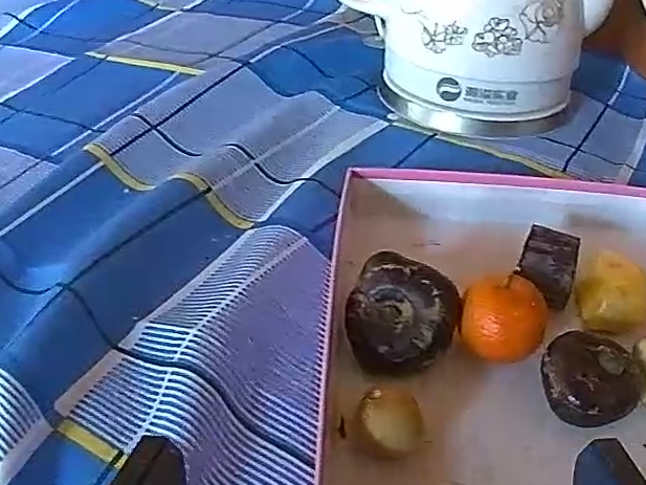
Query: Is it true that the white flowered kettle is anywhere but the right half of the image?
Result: no
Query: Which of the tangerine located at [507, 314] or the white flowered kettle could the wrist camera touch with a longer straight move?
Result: the white flowered kettle
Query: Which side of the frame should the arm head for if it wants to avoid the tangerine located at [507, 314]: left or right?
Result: left
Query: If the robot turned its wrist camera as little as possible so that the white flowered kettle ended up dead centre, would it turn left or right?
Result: right
